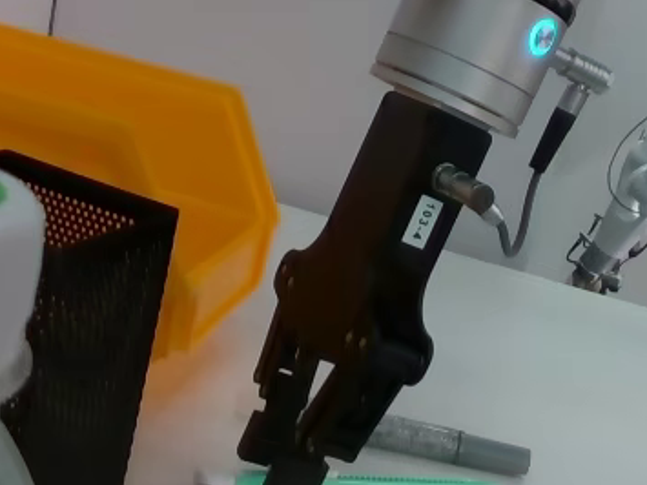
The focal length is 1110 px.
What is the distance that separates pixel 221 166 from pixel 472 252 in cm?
32.6

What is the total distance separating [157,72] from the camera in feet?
1.830

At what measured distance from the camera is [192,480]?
0.421 metres

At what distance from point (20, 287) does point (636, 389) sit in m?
0.547

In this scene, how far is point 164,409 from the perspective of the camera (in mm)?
472

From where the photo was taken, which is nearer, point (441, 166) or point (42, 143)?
point (441, 166)

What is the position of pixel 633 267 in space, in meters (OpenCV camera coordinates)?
(0.617, 0.049, 2.200)

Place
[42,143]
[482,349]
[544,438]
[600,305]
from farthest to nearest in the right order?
[600,305] → [482,349] → [544,438] → [42,143]

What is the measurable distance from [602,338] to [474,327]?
9.0cm

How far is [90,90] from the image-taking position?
0.563 meters

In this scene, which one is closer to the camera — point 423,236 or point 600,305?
point 423,236

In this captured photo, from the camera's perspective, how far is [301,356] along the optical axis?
1.250 ft

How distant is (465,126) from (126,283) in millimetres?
117

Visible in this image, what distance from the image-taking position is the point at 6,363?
0.380ft

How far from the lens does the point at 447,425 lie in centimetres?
51.4

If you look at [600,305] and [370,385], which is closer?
[370,385]

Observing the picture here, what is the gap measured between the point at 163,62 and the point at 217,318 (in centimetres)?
37.8

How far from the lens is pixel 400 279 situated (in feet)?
1.165

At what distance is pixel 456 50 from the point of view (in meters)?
0.340

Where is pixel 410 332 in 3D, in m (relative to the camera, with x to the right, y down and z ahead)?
(0.029, 0.029, 0.361)

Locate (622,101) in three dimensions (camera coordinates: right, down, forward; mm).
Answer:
(582, -275, 2151)

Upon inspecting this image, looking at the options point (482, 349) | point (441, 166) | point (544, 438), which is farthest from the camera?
point (482, 349)

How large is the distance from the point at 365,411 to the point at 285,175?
487 millimetres
